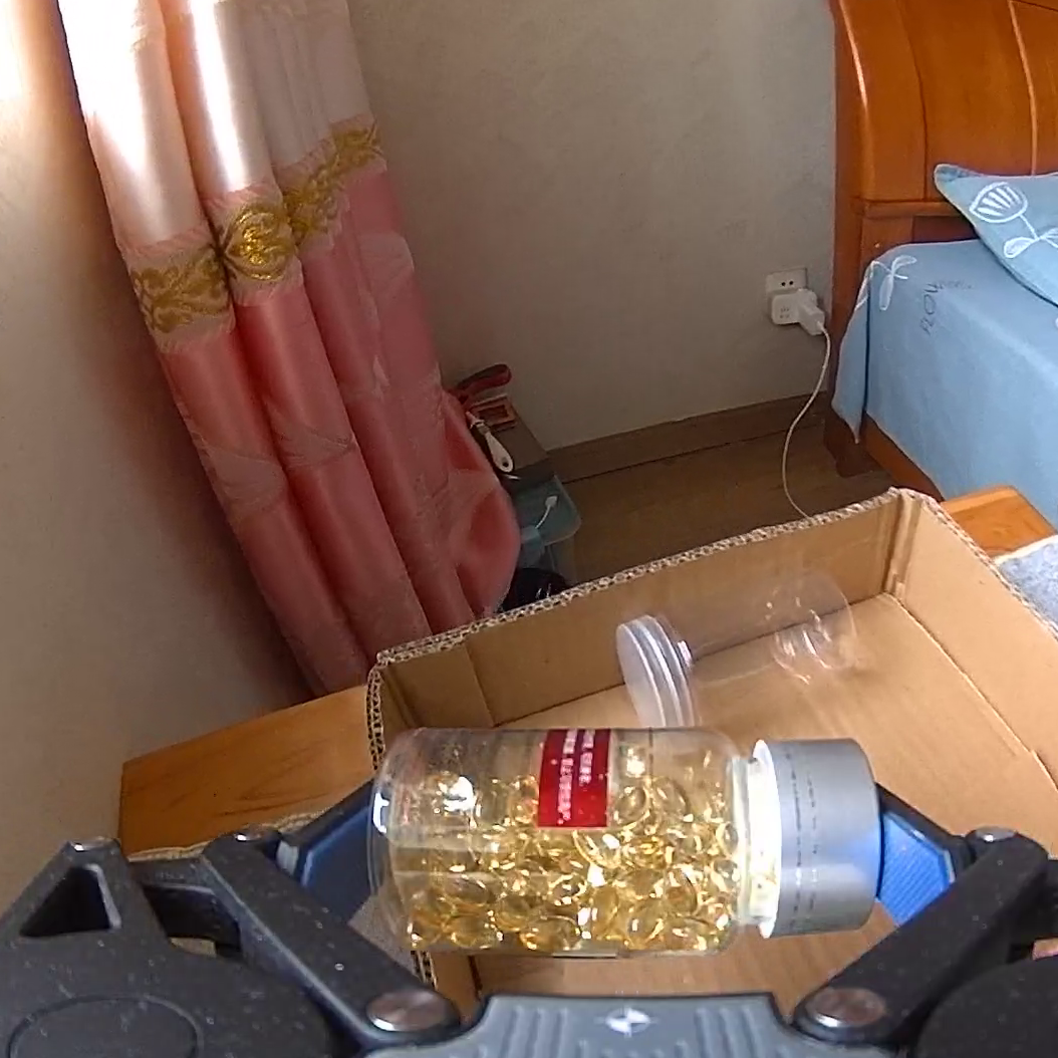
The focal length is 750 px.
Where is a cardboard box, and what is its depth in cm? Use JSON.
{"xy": [967, 702], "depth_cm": 31.2}
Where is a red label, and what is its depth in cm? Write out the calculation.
Pixel: (576, 752)
Edge pixels: (539, 777), (606, 779)
Size in the image = √((606 − 539)² + (779 − 777)²) = 67 px
Physical size ≈ 1.1 cm
Distance = focal length × physical size / size in the image = 750 × 1.1 / 67 = 12.3 cm
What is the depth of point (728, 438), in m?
1.441
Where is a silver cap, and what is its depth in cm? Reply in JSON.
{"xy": [822, 779], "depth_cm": 12.5}
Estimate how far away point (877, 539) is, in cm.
33.7
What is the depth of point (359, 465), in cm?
55.1
